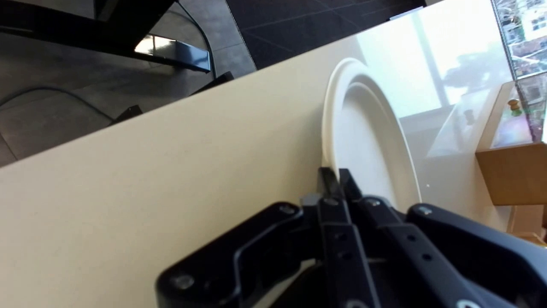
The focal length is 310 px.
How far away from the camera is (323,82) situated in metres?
0.275

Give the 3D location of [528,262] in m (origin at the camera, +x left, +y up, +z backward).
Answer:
(-0.074, -0.032, -0.092)

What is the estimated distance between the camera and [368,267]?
0.302 ft

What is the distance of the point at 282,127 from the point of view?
0.237m

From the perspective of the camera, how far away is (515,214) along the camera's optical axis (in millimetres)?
631

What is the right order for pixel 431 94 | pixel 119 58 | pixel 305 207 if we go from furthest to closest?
pixel 119 58 > pixel 431 94 > pixel 305 207

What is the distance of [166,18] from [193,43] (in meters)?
0.123

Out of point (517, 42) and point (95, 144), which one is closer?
point (95, 144)

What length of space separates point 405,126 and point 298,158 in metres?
0.186

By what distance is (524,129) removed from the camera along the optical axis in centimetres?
53.2

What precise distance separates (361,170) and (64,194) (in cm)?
21.7

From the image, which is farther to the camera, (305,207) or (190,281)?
(305,207)

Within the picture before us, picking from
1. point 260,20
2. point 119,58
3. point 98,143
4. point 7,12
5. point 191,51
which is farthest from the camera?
point 260,20

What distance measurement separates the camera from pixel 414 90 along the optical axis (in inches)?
15.60

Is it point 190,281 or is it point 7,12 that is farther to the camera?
point 7,12

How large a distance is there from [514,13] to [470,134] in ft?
9.089

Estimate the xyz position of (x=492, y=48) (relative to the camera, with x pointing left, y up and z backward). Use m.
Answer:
(-0.495, 0.245, -0.718)

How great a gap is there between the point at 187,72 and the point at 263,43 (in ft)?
1.511

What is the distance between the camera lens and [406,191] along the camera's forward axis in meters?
0.316

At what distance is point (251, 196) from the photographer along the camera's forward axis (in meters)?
0.209

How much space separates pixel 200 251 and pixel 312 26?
1818 millimetres

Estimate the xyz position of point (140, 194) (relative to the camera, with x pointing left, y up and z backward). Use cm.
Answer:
(7.1, -2.0, -16.3)

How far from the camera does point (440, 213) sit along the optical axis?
0.118 meters
